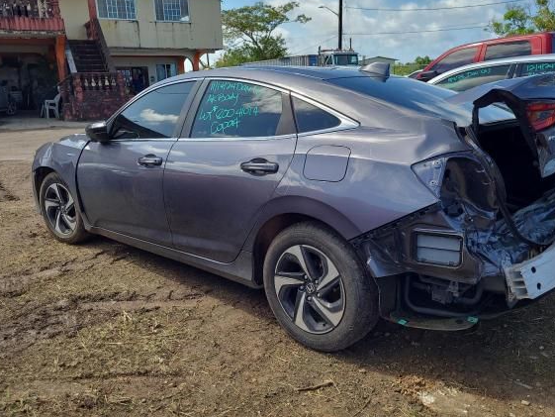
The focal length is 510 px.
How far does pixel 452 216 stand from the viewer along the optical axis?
2391 mm

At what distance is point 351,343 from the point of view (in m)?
2.79

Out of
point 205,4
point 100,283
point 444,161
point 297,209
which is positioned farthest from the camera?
point 205,4

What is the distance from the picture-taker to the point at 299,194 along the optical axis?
278cm

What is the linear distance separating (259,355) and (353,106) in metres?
1.51

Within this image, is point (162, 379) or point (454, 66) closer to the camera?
point (162, 379)

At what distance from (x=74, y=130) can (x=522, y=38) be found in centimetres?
1255

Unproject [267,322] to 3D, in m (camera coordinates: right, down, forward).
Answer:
(-0.06, 0.74, 3.33)

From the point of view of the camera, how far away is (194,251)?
11.5 feet

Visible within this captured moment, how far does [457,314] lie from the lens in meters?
2.56

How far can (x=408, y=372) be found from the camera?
9.04ft

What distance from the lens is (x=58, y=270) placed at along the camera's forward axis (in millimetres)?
4267

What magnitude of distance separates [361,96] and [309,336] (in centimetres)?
140

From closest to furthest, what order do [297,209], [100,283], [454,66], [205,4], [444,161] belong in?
[444,161], [297,209], [100,283], [454,66], [205,4]

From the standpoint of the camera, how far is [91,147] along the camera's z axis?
4.32 m

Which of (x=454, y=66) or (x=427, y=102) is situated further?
(x=454, y=66)

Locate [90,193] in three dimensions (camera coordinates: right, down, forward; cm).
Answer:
(-156, -12, 433)

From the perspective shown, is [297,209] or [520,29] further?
[520,29]

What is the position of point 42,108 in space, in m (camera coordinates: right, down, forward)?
(-9.77, -4.15, 21.57)

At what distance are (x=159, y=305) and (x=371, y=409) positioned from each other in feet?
5.70

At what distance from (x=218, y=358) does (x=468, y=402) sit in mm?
1357

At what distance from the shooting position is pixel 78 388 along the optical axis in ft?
8.74

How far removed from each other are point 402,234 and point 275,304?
99 cm
